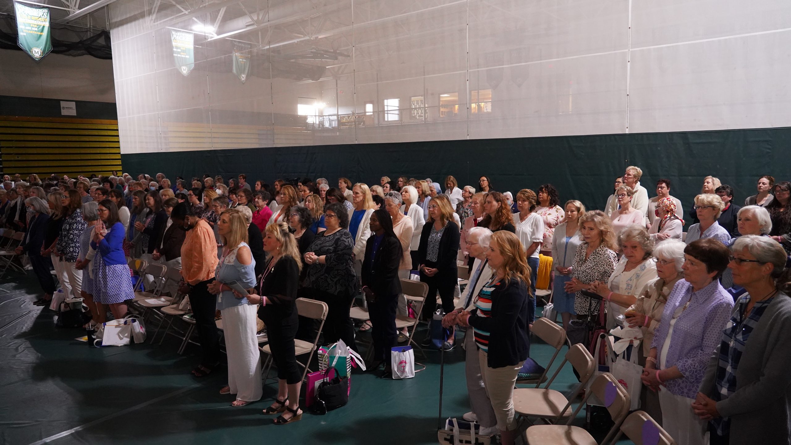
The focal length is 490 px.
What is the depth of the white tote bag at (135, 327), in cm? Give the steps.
Edge pixels: (132, 314), (140, 343)
Real size ~ 35.8 cm
Apparent size = sqrt((140 - 132)**2 + (343 - 314)**2) = 30 px
Distance = focal length * real size / apparent size = 490 * 35.8 / 30 = 584.7 cm
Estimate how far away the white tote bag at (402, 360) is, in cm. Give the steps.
Edge pixels: (402, 346), (402, 378)
Real size ~ 30.9 cm
Apparent size = 378 - 346 = 32 px
Distance = focal length * real size / apparent size = 490 * 30.9 / 32 = 473.2 cm
